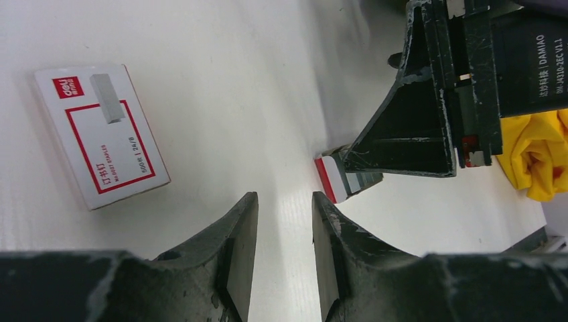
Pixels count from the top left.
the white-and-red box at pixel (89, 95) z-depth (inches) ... 6
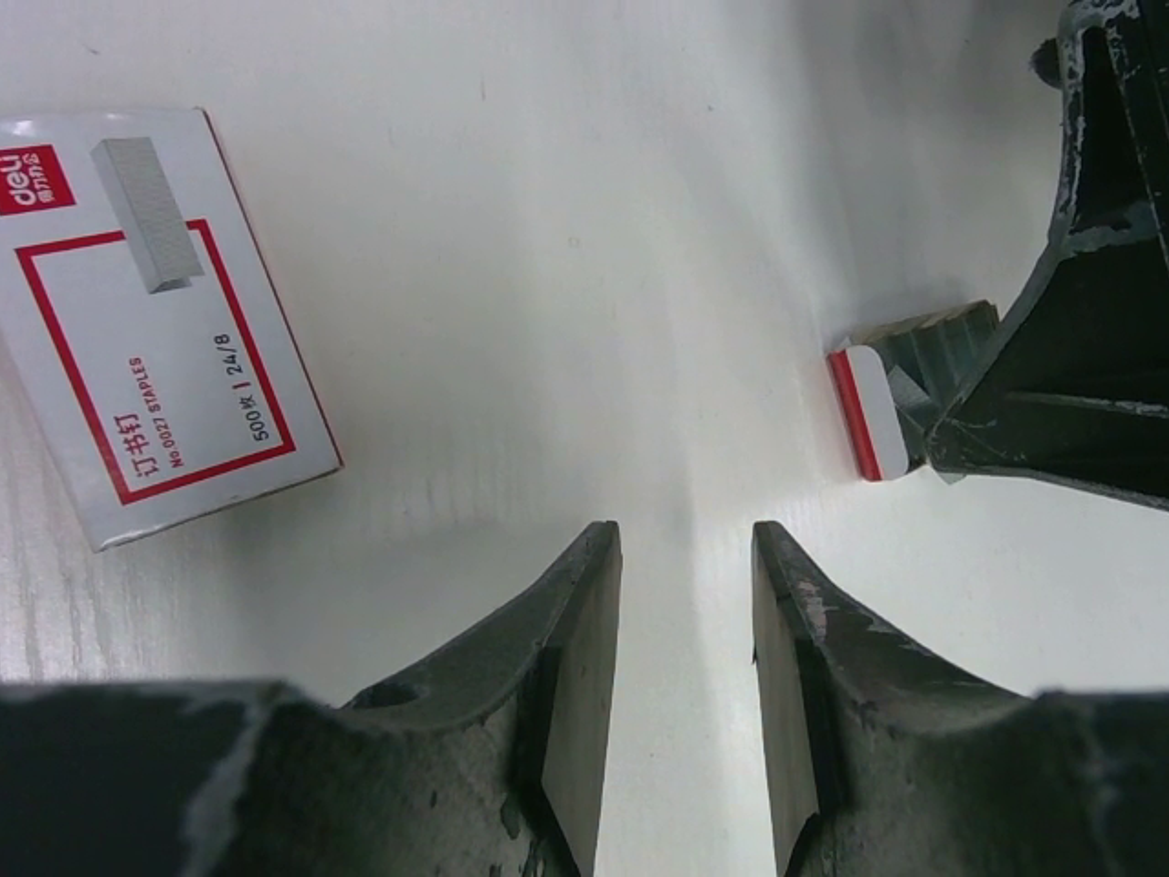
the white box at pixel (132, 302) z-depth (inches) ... 5
